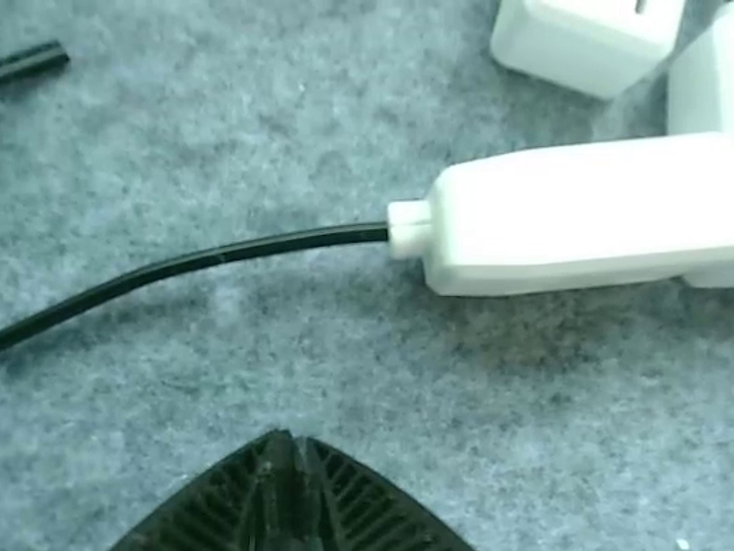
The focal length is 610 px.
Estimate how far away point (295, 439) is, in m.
0.119
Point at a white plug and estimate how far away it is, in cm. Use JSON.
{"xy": [590, 47], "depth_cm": 11.3}
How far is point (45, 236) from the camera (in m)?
0.119
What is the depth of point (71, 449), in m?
0.117
